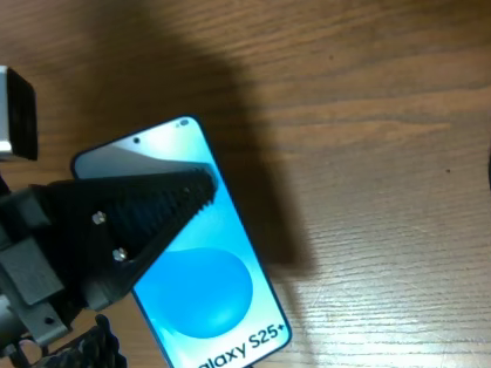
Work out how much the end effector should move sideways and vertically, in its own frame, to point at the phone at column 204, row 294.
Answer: 5.5 cm to the left / 6.9 cm down.
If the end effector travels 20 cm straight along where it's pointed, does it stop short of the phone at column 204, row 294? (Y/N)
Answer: N.
